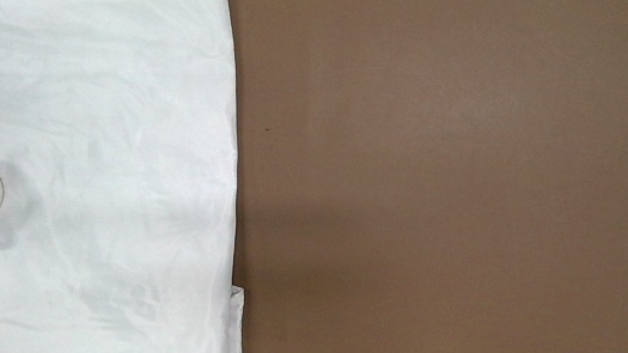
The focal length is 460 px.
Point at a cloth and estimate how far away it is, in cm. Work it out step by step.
Location: (111, 158)
Opposite edges: (4, 195), (236, 195)
Apparent size = 236 − 4 = 232 px
True size ≈ 32.3 cm
Distance from the camera = focal length × true size / apparent size = 460 × 32.3 / 232 = 64.0 cm
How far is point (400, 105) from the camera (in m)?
0.626
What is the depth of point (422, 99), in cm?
62.5
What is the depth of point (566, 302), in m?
0.658
